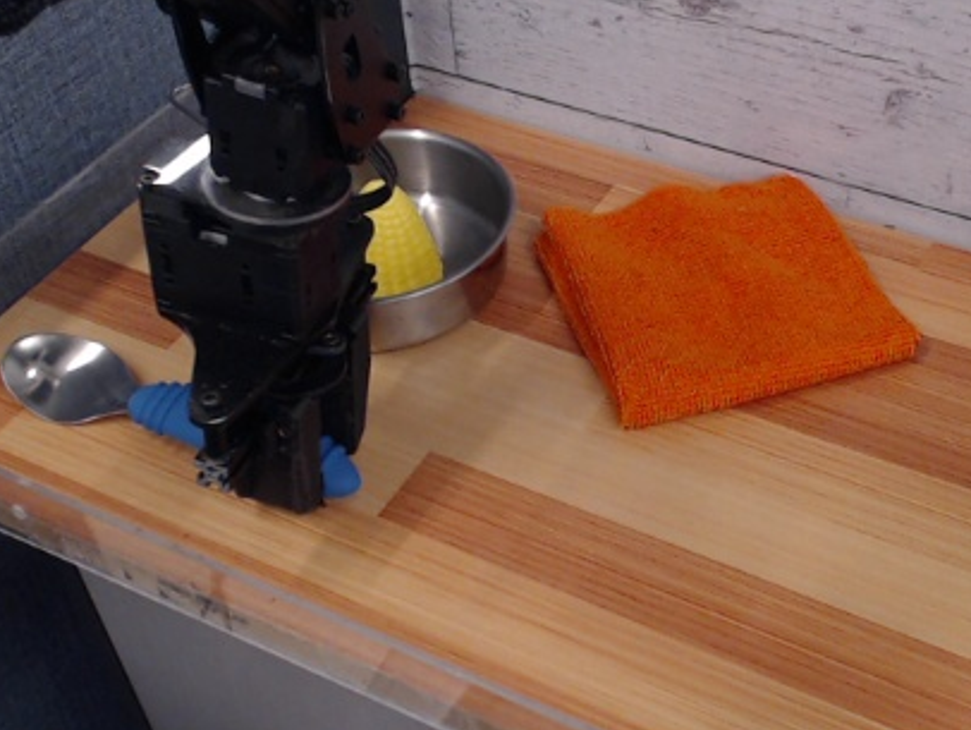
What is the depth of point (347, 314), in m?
0.449
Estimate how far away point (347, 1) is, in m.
0.355
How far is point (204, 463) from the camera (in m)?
0.401
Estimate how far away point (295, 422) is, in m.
0.415
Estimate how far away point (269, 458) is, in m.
0.426
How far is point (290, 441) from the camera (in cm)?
41.9
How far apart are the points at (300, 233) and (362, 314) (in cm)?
6.7
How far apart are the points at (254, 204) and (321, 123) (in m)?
0.029
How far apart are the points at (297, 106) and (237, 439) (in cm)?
9.8
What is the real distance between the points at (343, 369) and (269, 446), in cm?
4.3
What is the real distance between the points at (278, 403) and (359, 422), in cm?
6.0
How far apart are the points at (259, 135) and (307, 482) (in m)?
0.112
